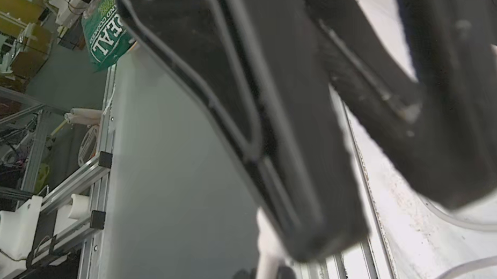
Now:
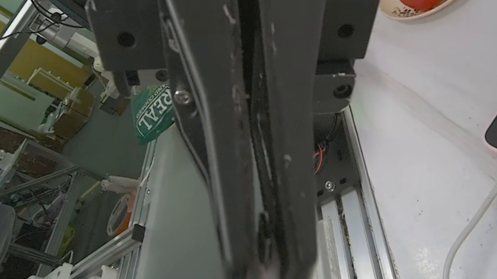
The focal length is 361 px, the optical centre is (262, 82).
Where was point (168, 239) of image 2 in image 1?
[136, 162]
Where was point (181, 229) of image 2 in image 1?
[148, 151]
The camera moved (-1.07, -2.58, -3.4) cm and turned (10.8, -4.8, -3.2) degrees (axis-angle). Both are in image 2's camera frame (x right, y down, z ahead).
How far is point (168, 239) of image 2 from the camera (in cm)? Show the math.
Same point in image 1: (136, 162)
Lens distortion: small, but non-square pixels can throw off triangulation
Depth ~ 68.0 cm
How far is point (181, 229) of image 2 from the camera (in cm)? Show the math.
Same point in image 1: (148, 151)
Lens distortion: small, but non-square pixels can throw off triangulation
Depth ~ 66.2 cm
